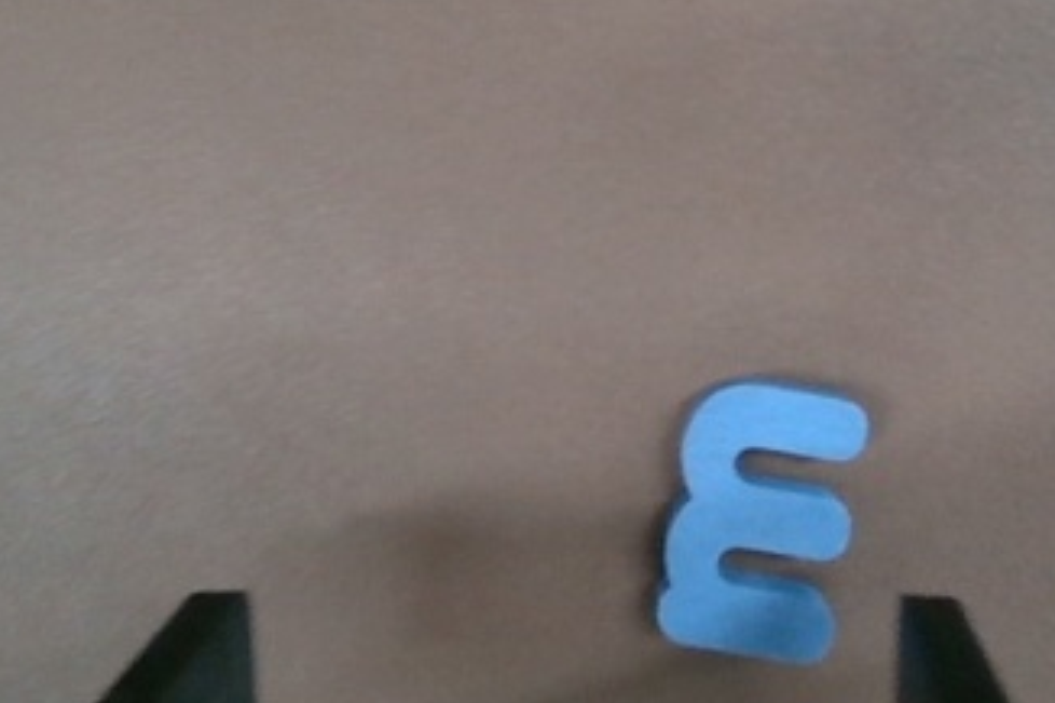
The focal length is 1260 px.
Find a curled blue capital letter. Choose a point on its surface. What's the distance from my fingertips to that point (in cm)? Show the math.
Where the fingertips would meet: pixel (572, 680), depth: about 16.4 cm
Curled blue capital letter: pixel (729, 610), depth: about 17.0 cm
Ahead = object depth - fingertip depth = 17.0 - 16.4 = 0.6 cm
Right of the fingertips: about 2.1 cm
Down from the fingertips: about -0.7 cm
Total distance = sqrt(ahead^2 + right^2 + down^2) = sqrt(0.6^2 + 2.1^2 + (-0.7)^2) = 2.3 cm
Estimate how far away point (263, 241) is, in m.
0.18
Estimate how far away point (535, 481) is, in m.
0.18
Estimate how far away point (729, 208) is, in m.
0.18
